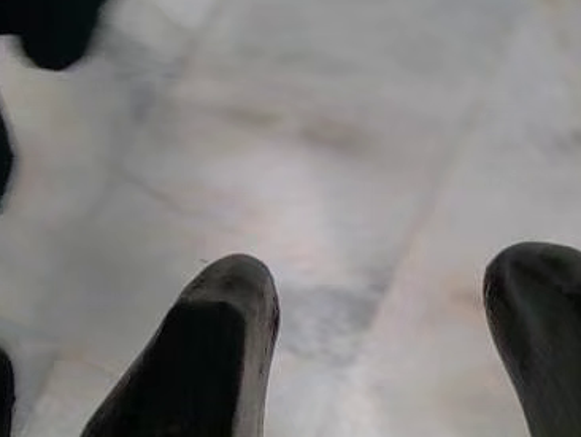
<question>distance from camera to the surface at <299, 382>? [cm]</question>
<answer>64.8cm or so.</answer>
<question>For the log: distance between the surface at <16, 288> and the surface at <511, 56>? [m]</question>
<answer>I'd say 0.605m.</answer>
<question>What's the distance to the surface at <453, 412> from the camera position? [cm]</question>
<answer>65.2cm.</answer>
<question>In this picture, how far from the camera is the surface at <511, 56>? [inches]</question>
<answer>29.7in or so.</answer>
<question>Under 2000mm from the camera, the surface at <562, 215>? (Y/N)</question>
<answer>Y</answer>
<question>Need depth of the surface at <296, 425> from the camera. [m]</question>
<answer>Somewhere near 0.629m.</answer>
